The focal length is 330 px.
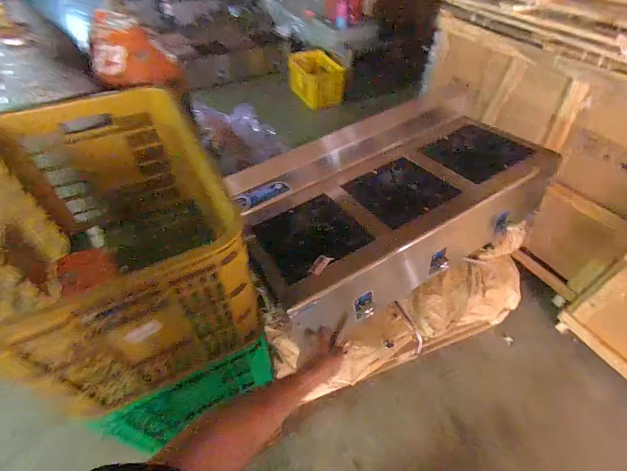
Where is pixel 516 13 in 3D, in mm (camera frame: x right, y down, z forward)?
(755, -822, 1221)

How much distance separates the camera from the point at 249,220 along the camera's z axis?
3.720ft

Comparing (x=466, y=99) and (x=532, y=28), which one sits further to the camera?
(x=466, y=99)

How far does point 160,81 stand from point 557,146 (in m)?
1.635

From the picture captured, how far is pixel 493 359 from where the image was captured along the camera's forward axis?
1.472 meters

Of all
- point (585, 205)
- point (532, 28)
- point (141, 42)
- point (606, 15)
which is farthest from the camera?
point (585, 205)

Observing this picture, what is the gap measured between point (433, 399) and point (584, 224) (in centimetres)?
106.3

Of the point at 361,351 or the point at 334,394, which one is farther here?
the point at 334,394

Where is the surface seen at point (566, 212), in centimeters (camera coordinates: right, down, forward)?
(121.4, -10.9, 157.8)

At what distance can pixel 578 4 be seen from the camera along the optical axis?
1.081 metres

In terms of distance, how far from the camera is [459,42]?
1578 millimetres

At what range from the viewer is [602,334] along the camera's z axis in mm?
1455

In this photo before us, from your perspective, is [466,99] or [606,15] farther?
[466,99]

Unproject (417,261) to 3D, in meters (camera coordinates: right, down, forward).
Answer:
(0.557, 0.136, 1.767)

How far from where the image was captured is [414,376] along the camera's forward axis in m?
1.449

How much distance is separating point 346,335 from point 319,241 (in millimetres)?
342

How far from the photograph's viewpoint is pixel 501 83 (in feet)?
5.190

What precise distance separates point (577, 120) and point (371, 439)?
1.601m

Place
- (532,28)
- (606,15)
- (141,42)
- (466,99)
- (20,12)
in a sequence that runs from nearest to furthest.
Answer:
1. (20,12)
2. (141,42)
3. (606,15)
4. (532,28)
5. (466,99)

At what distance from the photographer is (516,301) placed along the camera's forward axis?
1.490m

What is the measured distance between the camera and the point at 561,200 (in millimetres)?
1589

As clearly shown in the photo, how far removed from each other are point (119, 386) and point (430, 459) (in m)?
1.314

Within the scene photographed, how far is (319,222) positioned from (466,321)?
87.2cm
